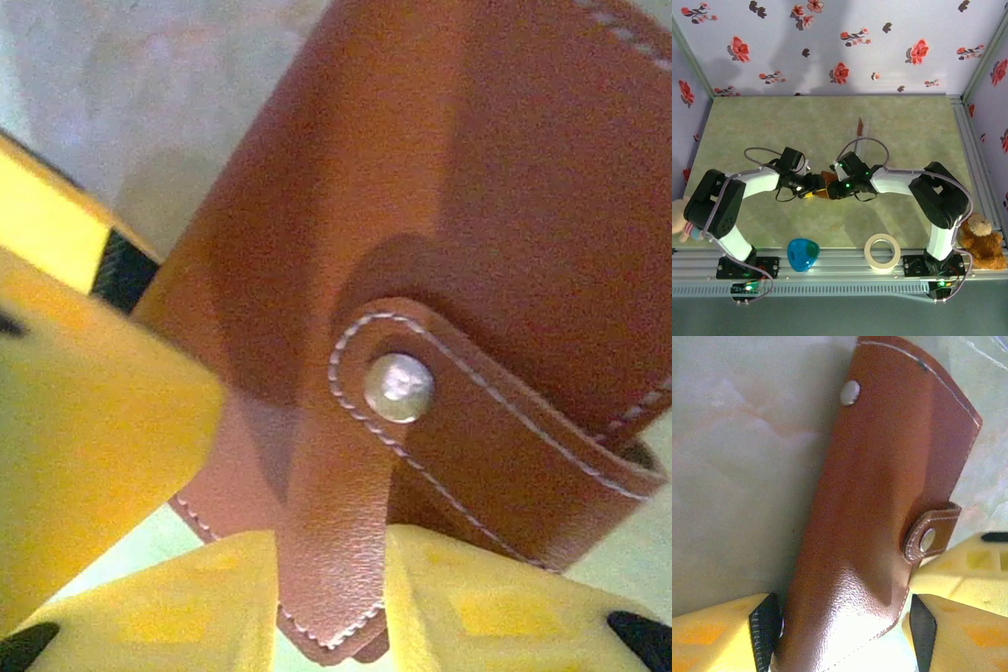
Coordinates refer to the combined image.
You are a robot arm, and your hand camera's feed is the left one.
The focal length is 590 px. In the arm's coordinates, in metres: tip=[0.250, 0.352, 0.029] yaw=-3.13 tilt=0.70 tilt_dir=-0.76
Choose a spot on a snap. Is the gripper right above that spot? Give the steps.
Snap: at (397, 387)
Where the gripper would land: (334, 553)
Error right in the image ≈ 0.014 m
Error up in the image ≈ 0.027 m
Image right, in the arm's axes = (cos(yaw), sin(yaw)) = (cos(-3.13), sin(-3.13)) = (-1.000, -0.012)
Image up, in the arm's axes = (-sin(yaw), cos(yaw)) = (0.012, -1.000)
Move = error right · image right + error up · image up = 0.014 · (-1.000, -0.012) + 0.027 · (0.012, -1.000) = (-0.014, -0.027) m
New position = tip + move = (0.250, 0.352) + (-0.014, -0.027) = (0.236, 0.325) m
Length of the move = √((-0.014)² + (-0.027)²) = 0.030 m
Lined up (within 0.02 m)? 0.030 ≥ 0.02, so no
